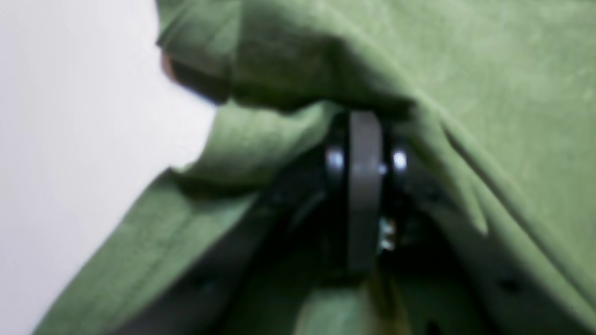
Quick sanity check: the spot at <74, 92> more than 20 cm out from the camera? No
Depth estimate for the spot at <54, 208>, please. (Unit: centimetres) About 12.9 cm
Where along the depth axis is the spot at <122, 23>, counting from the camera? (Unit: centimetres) About 13.3 cm
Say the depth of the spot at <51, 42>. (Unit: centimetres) About 13.5 cm
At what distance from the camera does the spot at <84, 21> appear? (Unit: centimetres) About 13.4 cm
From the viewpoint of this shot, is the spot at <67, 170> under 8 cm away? No
